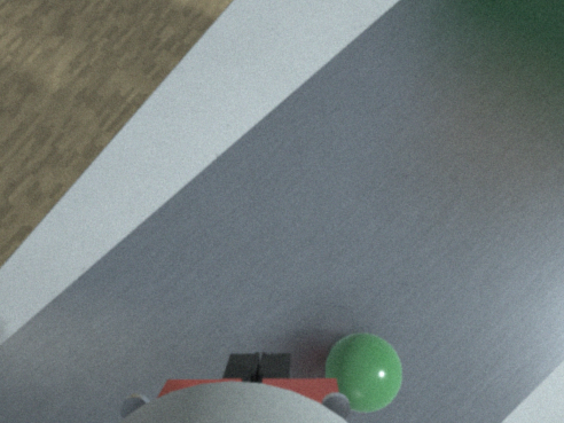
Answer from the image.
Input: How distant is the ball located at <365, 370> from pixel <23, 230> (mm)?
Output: About 1165 mm apart.
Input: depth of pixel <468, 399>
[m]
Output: Close to 0.248 m.
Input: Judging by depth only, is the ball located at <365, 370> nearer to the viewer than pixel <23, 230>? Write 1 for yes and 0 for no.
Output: 1
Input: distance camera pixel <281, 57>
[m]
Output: Roughly 0.312 m.
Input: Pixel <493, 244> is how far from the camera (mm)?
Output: About 267 mm from the camera.
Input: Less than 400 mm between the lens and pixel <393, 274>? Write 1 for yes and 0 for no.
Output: 1
